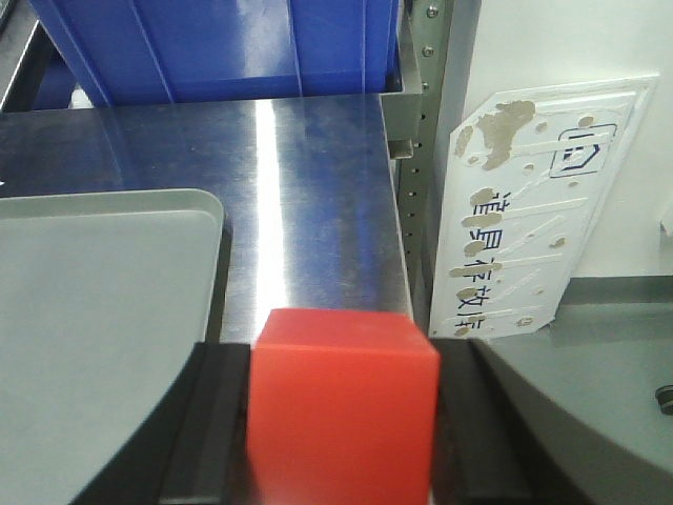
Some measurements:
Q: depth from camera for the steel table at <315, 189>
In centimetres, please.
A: 43.6 centimetres.
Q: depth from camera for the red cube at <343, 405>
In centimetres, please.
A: 8.4 centimetres.
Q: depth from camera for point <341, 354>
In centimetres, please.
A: 8.3 centimetres.
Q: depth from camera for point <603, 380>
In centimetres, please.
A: 116.9 centimetres.
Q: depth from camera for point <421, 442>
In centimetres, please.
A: 8.3 centimetres.
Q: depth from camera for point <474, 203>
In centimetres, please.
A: 91.9 centimetres.
